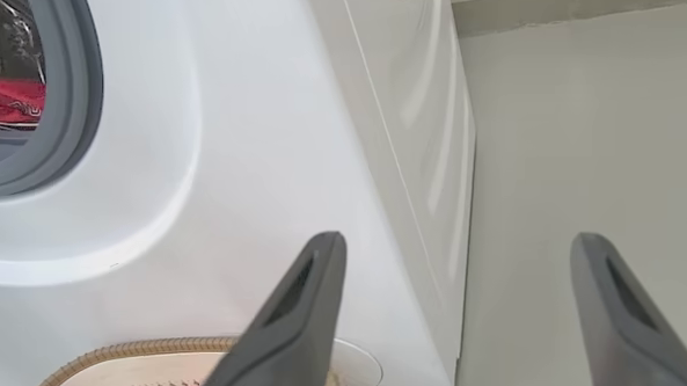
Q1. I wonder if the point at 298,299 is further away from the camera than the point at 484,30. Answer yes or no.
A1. no

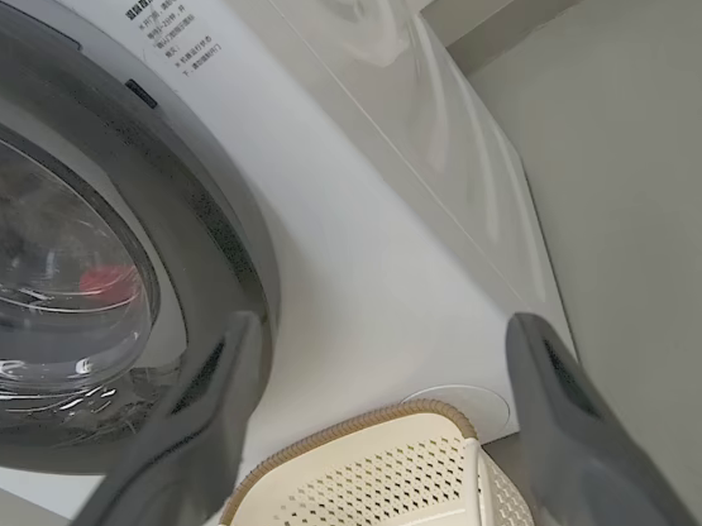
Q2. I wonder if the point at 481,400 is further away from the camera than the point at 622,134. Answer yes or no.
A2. no

